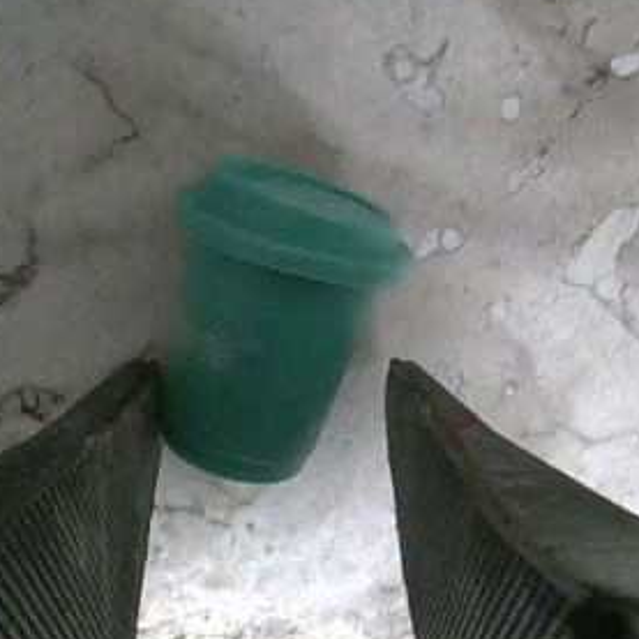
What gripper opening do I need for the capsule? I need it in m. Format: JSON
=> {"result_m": 0.030}
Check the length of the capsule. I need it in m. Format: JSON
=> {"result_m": 0.050}
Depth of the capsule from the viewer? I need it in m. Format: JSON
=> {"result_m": 0.133}
